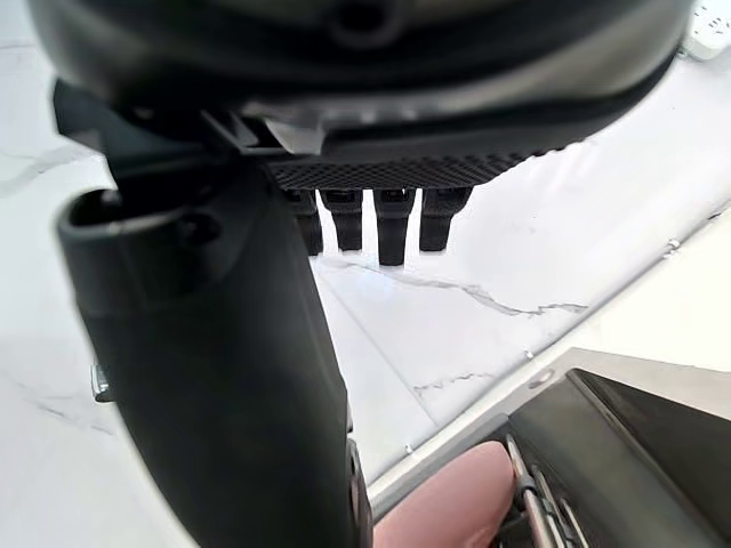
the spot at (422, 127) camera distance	5.1 cm
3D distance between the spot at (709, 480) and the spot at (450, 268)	34.5 cm
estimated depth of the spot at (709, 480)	16.6 cm
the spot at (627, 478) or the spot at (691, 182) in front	the spot at (627, 478)
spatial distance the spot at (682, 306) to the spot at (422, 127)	43.6 cm
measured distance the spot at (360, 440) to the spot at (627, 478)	32.8 cm
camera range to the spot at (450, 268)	48.6 cm
